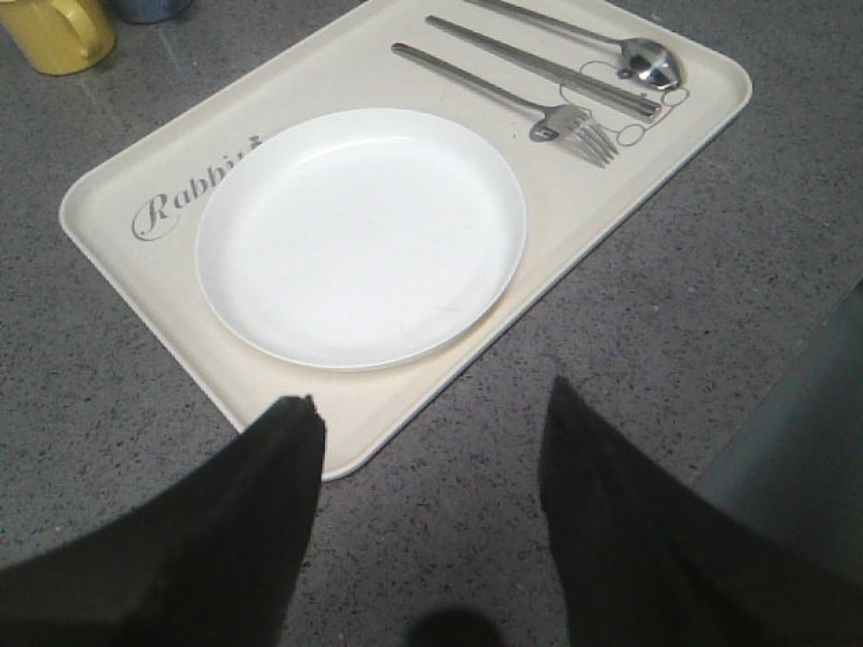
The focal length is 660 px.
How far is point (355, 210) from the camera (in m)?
0.395
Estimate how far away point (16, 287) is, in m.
0.390
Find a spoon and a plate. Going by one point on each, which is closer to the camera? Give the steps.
Spoon: pixel (645, 59), depth ≈ 43.8 cm
Plate: pixel (360, 239), depth ≈ 38.2 cm
Compare the depths: 38.2 < 43.8
Closer: plate
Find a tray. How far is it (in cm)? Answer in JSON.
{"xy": [130, 214], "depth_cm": 41.3}
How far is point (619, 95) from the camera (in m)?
0.432
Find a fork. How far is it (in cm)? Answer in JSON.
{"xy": [568, 124], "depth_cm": 42.5}
